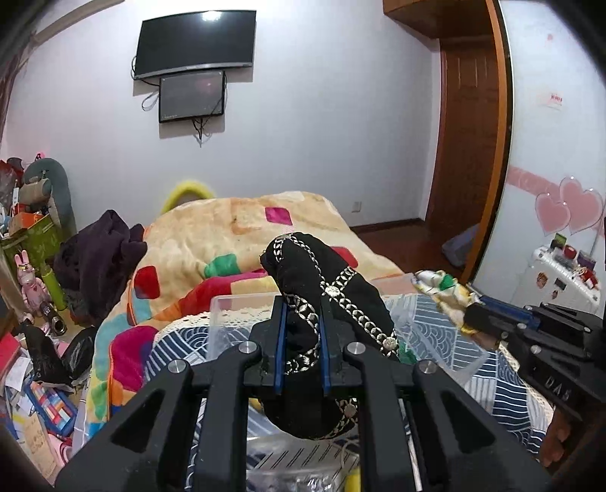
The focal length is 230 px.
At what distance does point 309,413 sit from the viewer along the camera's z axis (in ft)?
0.303

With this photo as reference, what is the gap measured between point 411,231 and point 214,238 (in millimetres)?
1990

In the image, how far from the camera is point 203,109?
1.060 m

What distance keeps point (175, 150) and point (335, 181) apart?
1146 mm

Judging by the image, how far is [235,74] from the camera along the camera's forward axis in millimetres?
1076

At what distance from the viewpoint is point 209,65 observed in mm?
939

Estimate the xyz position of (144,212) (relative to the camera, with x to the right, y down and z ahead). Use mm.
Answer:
(-1025, -206, 1233)

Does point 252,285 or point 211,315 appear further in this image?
point 252,285

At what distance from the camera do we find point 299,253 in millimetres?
127

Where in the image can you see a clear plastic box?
(235, 307)

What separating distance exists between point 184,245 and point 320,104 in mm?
1308

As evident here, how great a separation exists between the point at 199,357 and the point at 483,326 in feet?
0.932

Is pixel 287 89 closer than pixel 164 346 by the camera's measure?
No

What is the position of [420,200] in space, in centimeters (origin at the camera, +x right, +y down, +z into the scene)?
(121.3, -46.2, 217.2)

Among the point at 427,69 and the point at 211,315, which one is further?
the point at 427,69

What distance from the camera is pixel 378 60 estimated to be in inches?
52.04

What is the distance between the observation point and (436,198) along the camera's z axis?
1970 mm

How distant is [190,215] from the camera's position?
26.65 inches
